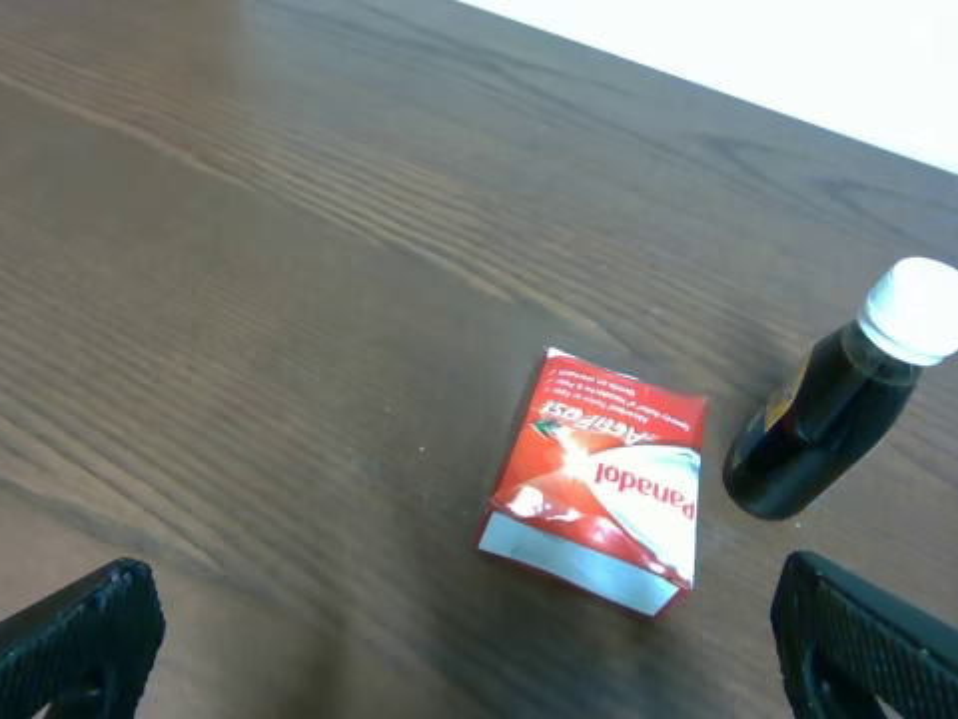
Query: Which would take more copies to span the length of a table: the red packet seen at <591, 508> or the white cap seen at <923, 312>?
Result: the white cap
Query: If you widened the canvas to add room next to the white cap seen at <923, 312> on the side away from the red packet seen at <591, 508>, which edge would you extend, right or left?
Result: right
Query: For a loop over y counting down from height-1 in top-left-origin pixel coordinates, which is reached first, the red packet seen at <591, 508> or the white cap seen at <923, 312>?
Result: the red packet
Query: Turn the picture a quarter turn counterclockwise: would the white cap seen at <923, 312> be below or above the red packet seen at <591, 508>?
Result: above
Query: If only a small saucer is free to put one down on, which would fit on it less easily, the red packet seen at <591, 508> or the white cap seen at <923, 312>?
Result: the red packet
